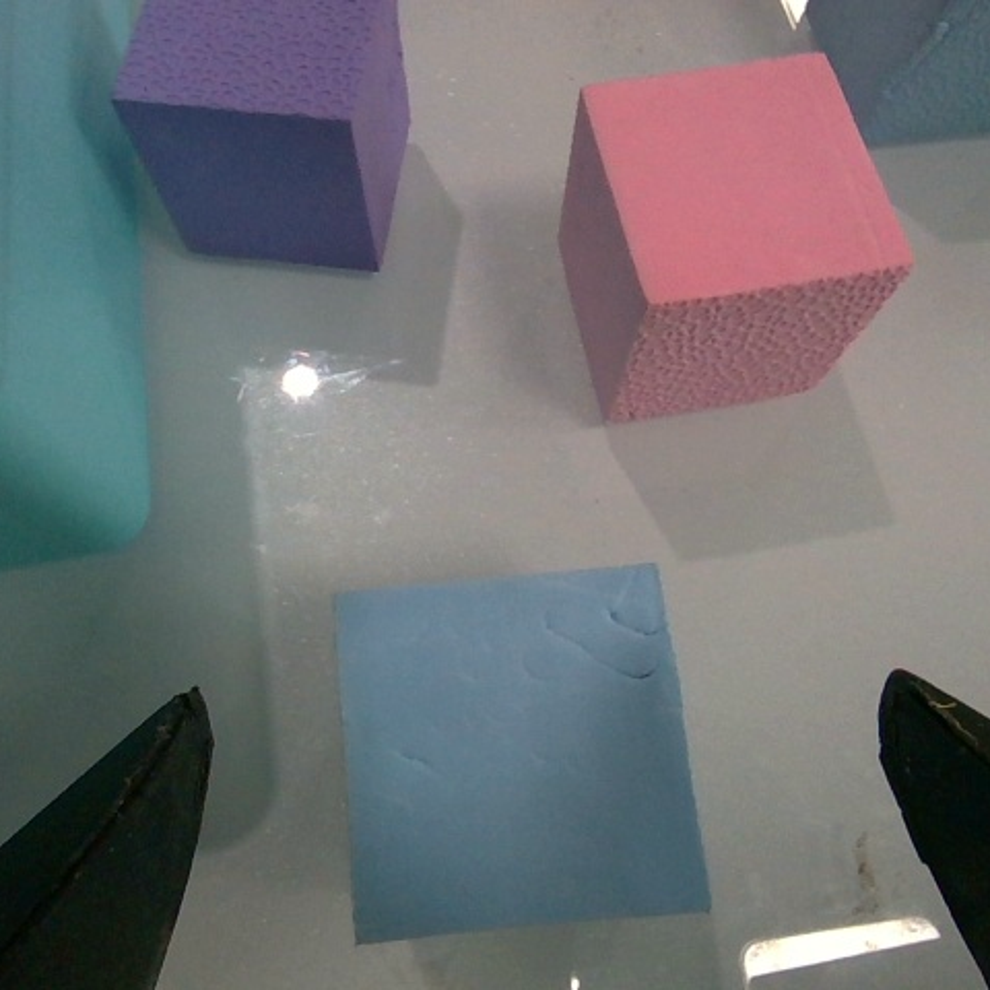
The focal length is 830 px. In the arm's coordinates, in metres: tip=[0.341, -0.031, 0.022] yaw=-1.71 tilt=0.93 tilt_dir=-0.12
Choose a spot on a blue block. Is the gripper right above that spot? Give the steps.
Blue block: pixel (518, 768)
Going straight down, the gripper lands at: (497, 732)
Error right in the image ≈ 0.004 m
Error up in the image ≈ -0.006 m
Image right, in the arm's axes = (cos(yaw), sin(yaw)) = (cos(-1.71), sin(-1.71)) = (-0.139, -0.990)
Image up, in the arm's axes = (-sin(yaw), cos(yaw)) = (0.990, -0.139)
Move = error right * image right + error up * image up = 0.004 * (-0.139, -0.990) + (-0.006) * (0.990, -0.139) = (-0.006, -0.003) m
Goal = tip + move = (0.341, -0.031) + (-0.006, -0.003) = (0.335, -0.034) m
Length of the move = sqrt((-0.006)^2 + (-0.003)^2) = 0.007 m
Lined up (within 0.02 m)? 0.007 < 0.02, so yes
